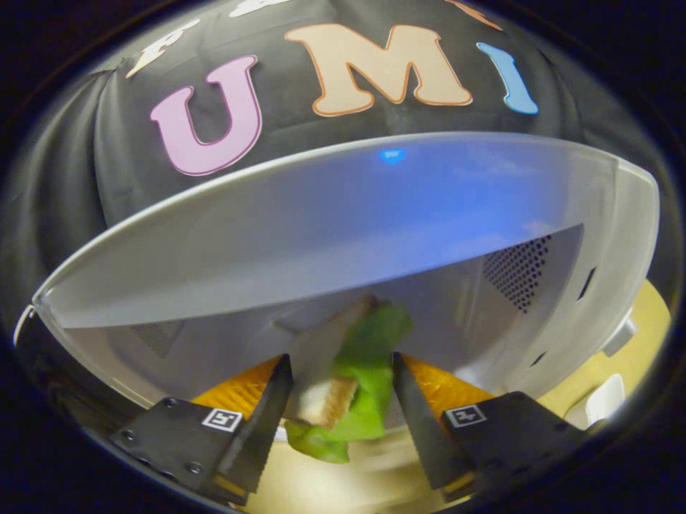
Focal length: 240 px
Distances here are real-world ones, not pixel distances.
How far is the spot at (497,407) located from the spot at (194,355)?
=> Straight line: 25.2 cm.
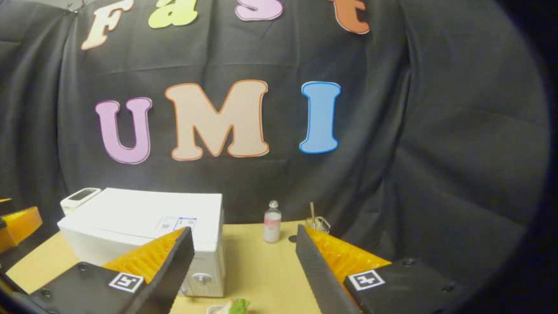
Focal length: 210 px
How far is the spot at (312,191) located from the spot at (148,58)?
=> Straight line: 88.6 cm.
